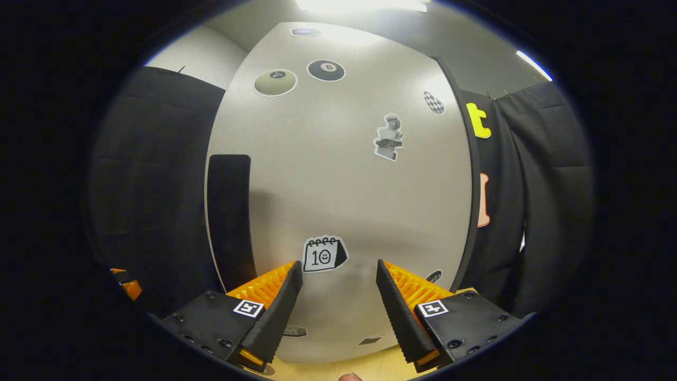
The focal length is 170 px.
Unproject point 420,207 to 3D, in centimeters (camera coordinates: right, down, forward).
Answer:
(9.6, 1.7, 18.3)

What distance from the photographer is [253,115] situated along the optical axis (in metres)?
0.120

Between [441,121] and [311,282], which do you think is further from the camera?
[441,121]

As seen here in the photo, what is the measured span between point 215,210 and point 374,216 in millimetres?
144

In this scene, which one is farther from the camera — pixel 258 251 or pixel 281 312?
pixel 258 251

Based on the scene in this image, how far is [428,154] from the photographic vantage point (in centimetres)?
18.8

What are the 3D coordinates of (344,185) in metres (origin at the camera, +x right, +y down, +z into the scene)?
(0.004, -0.009, 0.151)

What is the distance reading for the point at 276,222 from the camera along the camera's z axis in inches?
5.13

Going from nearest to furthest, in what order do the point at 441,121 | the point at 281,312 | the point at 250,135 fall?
the point at 281,312 < the point at 250,135 < the point at 441,121

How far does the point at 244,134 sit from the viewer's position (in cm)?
11.8

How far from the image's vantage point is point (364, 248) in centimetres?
15.9

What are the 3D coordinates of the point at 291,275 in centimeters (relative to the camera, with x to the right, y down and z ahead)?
(-3.6, 7.0, 11.1)

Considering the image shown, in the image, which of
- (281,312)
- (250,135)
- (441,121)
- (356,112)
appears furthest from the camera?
(441,121)

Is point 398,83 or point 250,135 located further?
point 398,83

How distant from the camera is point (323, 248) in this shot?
14.5 cm

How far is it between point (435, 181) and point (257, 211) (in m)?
0.205

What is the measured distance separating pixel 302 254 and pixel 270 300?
6.3cm

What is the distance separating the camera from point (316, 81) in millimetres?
140

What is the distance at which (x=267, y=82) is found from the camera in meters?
0.122

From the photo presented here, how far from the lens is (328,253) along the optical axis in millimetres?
146

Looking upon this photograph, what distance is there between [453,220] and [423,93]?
0.742 feet

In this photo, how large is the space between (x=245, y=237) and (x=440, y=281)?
29.5 cm

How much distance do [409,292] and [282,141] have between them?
16.2cm
